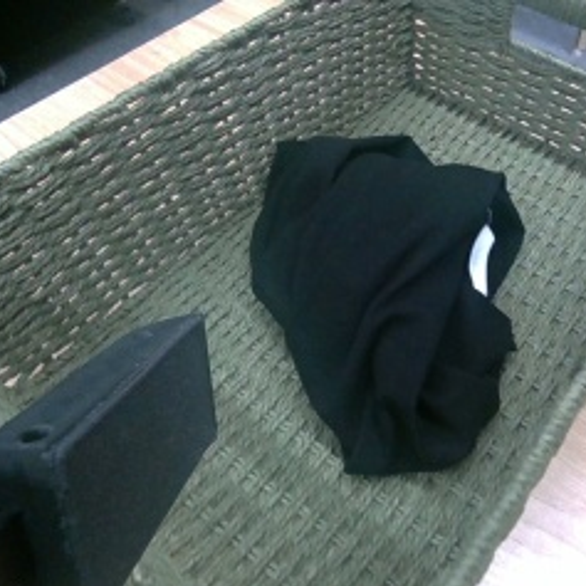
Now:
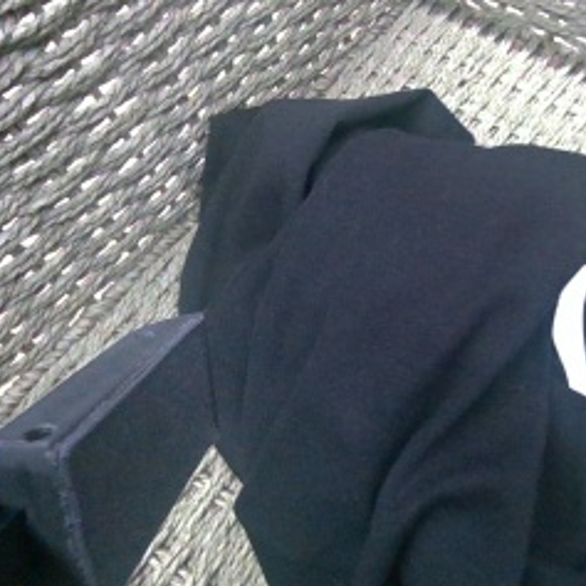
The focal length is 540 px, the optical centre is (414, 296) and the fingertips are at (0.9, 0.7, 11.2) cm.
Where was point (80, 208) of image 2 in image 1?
[202, 183]
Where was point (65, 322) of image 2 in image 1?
[177, 255]
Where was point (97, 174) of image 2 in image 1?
[215, 165]
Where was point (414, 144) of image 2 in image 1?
[395, 161]
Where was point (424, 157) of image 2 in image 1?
[400, 166]
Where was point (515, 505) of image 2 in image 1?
[430, 322]
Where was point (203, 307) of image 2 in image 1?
[266, 249]
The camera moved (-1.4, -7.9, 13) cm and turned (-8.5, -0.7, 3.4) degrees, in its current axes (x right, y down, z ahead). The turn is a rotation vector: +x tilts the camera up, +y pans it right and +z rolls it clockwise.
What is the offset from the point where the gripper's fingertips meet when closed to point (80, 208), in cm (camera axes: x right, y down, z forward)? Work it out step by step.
Same point in image 1: (202, 183)
Lens distortion: small
Without the rotation = (202, 183) rotated by (8.5, 0.7, -3.4) degrees = (192, 110)
Disparity in x = 192 − 80 = 112 px
Pixels from centre = 192 − 414 = -222 px
Depth = (focal length × move right − pixels from centre × move ahead) ÷ disparity = (540 × (-1.4) − (-222) × 13) ÷ 112 = (-756 − (-2886)) ÷ 112 = 2130 ÷ 112 = 19.0 cm
Right of the camera = (x − centre x) × depth ÷ focal length = (80 − 414) × 19.0 ÷ 540 = -11.8 cm
Down from the camera = (y − centre y) × depth ÷ focal length = (208 − 296) × 19.0 ÷ 540 = -3.1 cm
Offset = (right, down, depth) − fingertips = (-11.8, -3.1, 19.0) − (0.9, 0.7, 11.2) = (-12.7, -3.8, 7.8) cm
Between the fingers? no
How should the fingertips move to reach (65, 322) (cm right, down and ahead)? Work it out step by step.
Same point in image 1: (177, 255)
Lens distortion: small
Without the rotation = (177, 255) rotated by (8.5, 0.7, -3.4) degrees = (176, 188)
Disparity in y = 188 − 322 = -134 px
Pixels from centre = 188 − 296 = -108 px
Depth = (focal length × move down − pixels from centre × move ahead) ÷ disparity = (540 × (-7.9) − (-108) × 13) ÷ (-134) = (-4266 − (-1404)) ÷ (-134) = -2862 ÷ (-134) = 21.4 cm
Right of the camera ≈ -14.0 cm
Down from the camera ≈ 1.1 cm
Offset = (right, down, depth) − fingertips = (-14.0, 1.1, 21.4) − (0.9, 0.7, 11.2) = (-14.9, 0.4, 10.2) cm
Between the fingers? no
